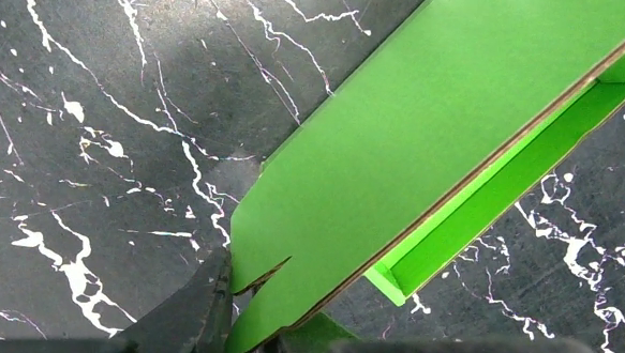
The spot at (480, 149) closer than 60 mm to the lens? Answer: No
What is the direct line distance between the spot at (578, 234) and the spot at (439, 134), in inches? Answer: About 7.2 in, straight-line.
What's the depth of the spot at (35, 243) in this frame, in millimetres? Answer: 188 mm, roughly.
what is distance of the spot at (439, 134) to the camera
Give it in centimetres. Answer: Depth: 9.9 cm.
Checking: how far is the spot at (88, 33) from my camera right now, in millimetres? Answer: Estimated at 170 mm.
